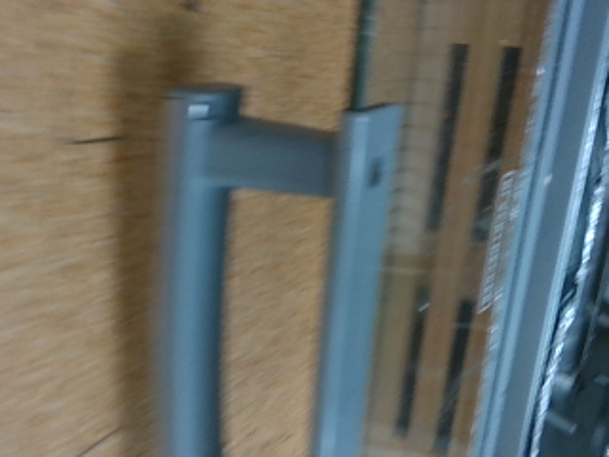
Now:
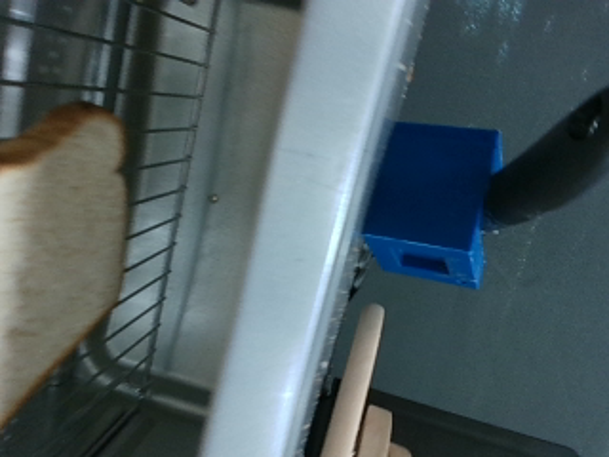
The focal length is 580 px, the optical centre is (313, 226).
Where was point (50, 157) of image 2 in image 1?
out of view
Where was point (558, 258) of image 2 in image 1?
out of view
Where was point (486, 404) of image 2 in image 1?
out of view
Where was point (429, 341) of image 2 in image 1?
out of view
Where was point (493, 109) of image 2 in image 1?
out of view
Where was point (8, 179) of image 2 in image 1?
out of view
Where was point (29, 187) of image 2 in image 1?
out of view
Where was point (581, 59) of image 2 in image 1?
out of view
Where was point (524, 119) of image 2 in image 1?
out of view
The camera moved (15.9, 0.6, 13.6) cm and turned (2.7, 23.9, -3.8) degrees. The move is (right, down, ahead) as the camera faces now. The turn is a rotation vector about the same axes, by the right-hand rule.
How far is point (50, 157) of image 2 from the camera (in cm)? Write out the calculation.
In image 1: out of view, so can't triangulate
Depth ≈ 18.3 cm
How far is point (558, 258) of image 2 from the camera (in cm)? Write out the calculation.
In image 1: out of view, so can't triangulate
Depth ≈ 45.9 cm
